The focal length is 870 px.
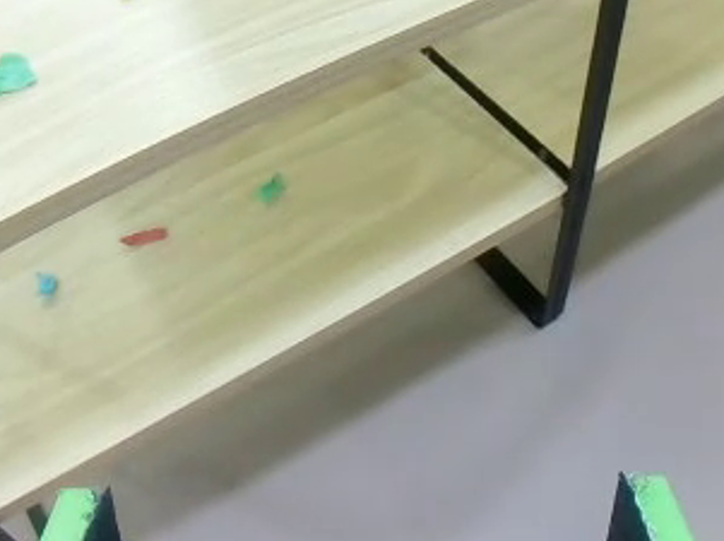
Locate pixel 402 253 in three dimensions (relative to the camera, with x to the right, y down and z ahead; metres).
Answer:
(0.024, -0.010, 0.511)

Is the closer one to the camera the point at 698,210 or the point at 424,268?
the point at 424,268

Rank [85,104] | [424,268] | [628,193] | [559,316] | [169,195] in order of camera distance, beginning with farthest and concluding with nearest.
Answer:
[628,193] → [559,316] → [169,195] → [424,268] → [85,104]

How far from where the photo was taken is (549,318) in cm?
65.9

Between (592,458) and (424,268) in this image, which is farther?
(592,458)

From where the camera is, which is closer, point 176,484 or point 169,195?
point 169,195

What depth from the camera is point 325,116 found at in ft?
1.923

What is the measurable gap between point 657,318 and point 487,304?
5.40 inches

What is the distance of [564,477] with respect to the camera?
0.589 meters

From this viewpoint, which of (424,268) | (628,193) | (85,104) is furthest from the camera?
(628,193)

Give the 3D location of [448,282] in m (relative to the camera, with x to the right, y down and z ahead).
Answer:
(0.069, 0.010, 0.693)

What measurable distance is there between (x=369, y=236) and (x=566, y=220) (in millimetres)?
136

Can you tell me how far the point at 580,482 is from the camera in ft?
1.927

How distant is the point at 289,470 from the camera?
1.983ft

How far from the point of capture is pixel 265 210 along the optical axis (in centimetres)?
53.6

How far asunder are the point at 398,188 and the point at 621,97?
0.177 meters

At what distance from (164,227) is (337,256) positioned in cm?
11.1

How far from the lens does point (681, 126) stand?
56.8 centimetres

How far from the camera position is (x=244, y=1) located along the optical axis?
1.225ft

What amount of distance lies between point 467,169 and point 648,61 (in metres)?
0.175

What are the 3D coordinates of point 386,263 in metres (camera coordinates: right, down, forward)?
(0.014, -0.004, 0.507)

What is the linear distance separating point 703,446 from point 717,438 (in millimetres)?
14

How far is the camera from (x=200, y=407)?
0.465 m
